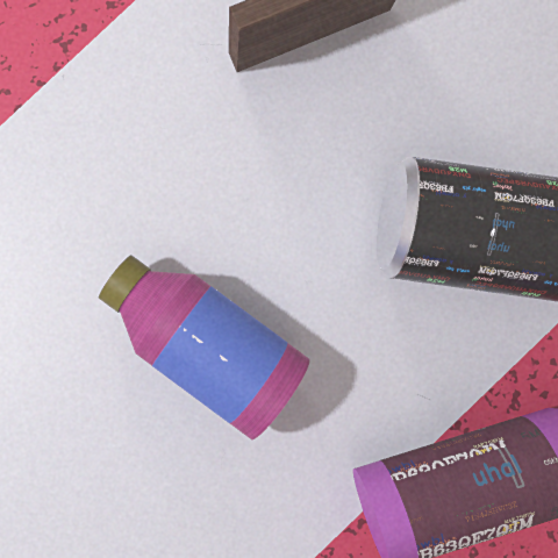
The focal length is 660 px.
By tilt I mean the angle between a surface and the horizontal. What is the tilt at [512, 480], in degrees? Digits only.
15

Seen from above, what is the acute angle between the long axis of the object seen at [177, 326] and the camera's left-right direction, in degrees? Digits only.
36

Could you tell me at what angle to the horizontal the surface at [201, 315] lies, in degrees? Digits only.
26

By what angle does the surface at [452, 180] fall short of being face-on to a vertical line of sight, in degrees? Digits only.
33

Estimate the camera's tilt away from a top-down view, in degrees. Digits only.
5

